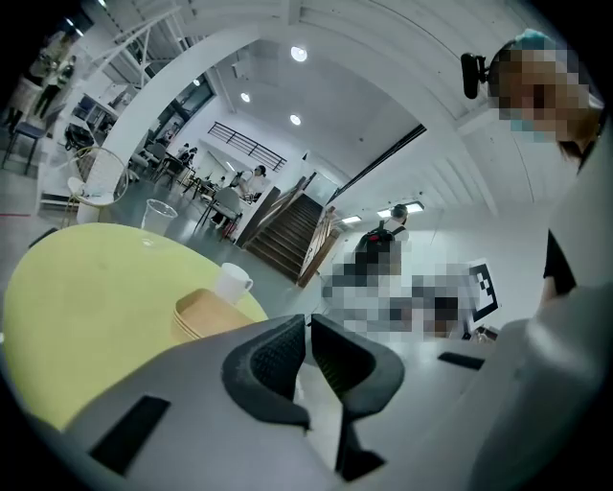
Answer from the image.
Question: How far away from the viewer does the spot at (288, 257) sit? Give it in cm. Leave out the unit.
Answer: 307.6

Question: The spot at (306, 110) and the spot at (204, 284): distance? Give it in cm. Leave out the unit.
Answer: 669.1

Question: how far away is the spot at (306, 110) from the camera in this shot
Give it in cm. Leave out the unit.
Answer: 440.1

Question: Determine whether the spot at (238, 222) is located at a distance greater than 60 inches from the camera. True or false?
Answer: True

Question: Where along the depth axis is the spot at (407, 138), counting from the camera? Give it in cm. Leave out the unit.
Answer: 215.3

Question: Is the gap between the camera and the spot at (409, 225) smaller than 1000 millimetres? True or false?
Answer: False

